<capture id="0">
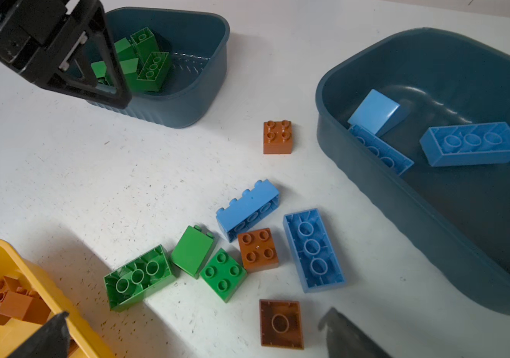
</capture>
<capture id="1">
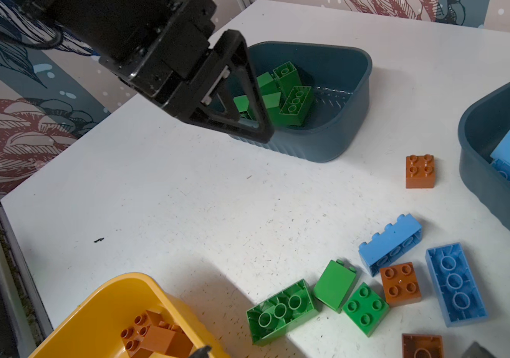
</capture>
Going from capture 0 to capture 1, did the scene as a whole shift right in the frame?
Yes.
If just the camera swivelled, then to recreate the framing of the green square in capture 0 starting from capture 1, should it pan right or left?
Right.
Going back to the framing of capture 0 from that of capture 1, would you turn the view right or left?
Right.
